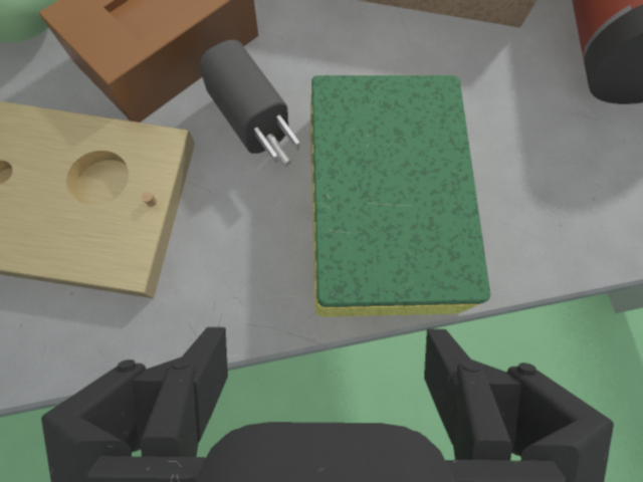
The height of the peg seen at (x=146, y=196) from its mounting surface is 0.7 cm.
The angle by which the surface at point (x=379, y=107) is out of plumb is 90 deg.
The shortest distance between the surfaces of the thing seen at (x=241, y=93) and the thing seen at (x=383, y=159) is 0.6 cm.
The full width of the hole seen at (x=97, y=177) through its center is 3.0 cm.
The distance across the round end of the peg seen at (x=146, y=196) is 0.5 cm.
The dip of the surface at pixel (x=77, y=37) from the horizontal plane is 0 deg.
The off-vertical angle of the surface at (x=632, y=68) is 0 deg.
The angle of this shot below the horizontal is 72 deg.
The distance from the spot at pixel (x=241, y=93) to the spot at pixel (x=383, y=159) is 7.3 cm.
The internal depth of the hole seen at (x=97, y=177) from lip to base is 1.0 cm.
